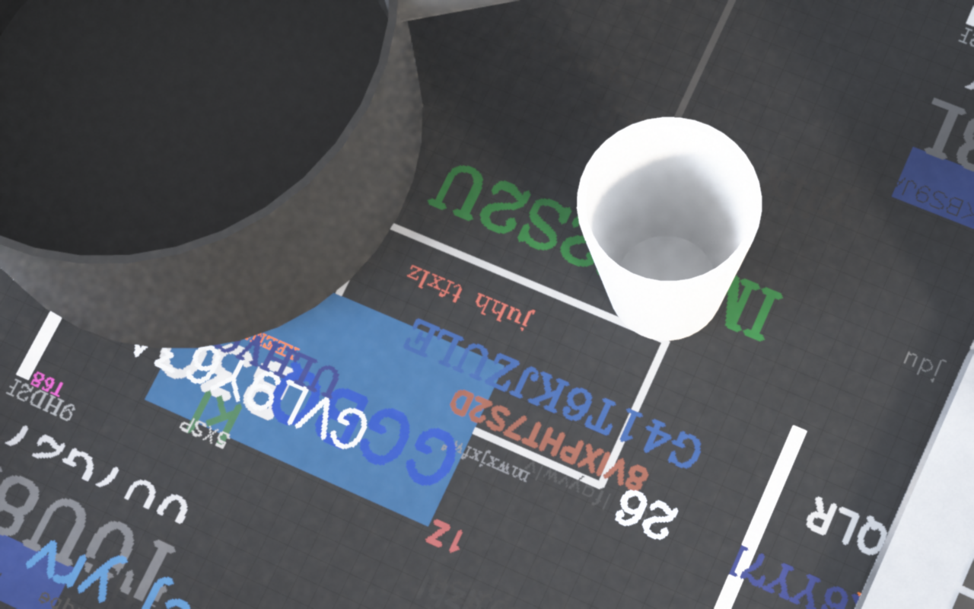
The camera sees the point at column 375, row 314 at a depth of 80.3 cm.
Relative to the camera, the cup @ column 668, row 222 sits at a depth of 78.9 cm.
The 3D distance between the point at column 272, row 87 and the cup @ column 668, row 222 comes to 17.7 cm.
distance from the point at column 34, row 90 to the point at column 346, row 64 is roughly 13.2 cm
In this image, the depth of the point at column 34, row 90 is roughly 84.0 cm.
